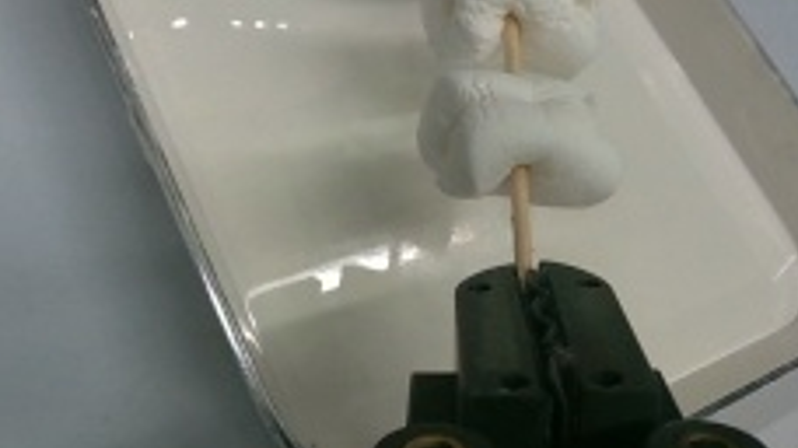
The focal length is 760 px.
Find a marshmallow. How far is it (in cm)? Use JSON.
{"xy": [502, 120], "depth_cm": 10.3}
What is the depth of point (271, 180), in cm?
14.3
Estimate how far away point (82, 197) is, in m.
0.130
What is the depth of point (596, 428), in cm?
7.9
